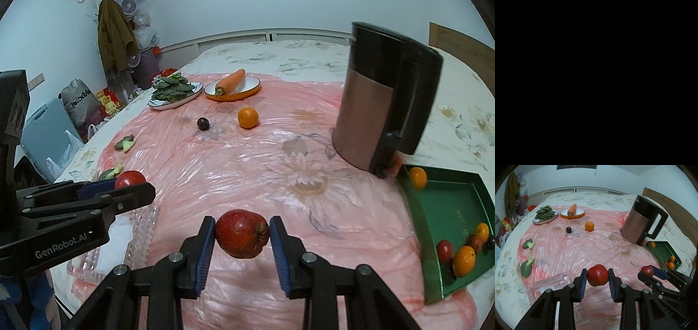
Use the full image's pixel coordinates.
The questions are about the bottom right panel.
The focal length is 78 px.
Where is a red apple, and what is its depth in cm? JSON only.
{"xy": [598, 275], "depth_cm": 9.9}
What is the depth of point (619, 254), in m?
0.29
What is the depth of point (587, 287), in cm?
19.4
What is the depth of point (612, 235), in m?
0.36
